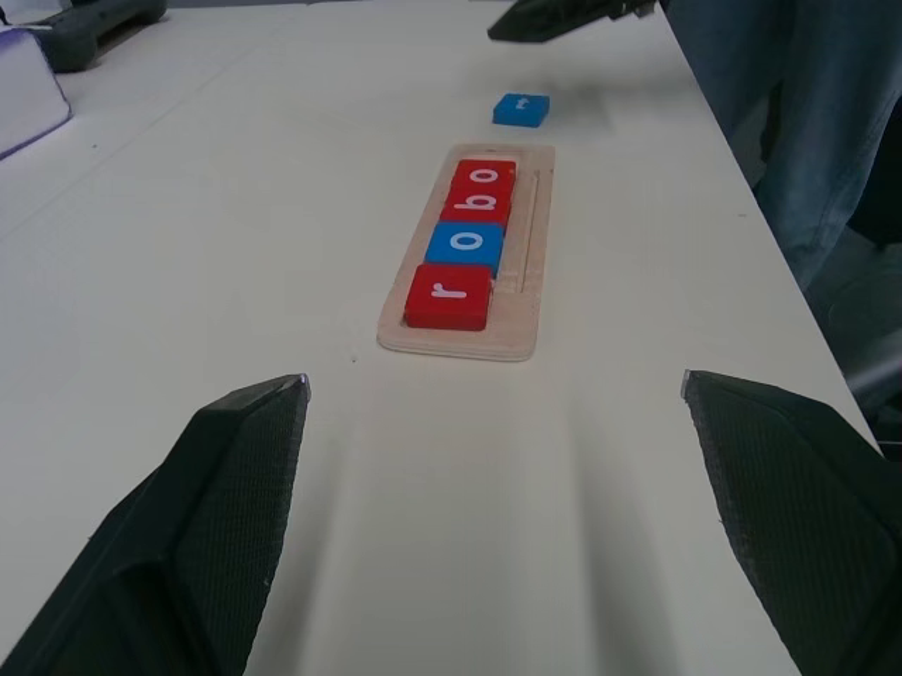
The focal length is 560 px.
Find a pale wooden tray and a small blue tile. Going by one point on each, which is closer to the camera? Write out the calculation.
Pale wooden tray: pixel (512, 330), depth ≈ 19.0 cm
Small blue tile: pixel (458, 242), depth ≈ 21.6 cm
Comparison: 19.0 < 21.6
Answer: pale wooden tray
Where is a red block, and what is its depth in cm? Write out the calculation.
Location: (448, 296)
Edges: (410, 295), (490, 299)
Span in the image = √((490 − 410)² + (299 − 295)²) = 80 px
Actual span ≈ 2.8 cm
Depth = focal length × actual span ÷ span in the image = 560 × 2.8 ÷ 80 = 19.6 cm
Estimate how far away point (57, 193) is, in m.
0.300
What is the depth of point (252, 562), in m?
0.075
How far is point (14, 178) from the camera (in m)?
0.320
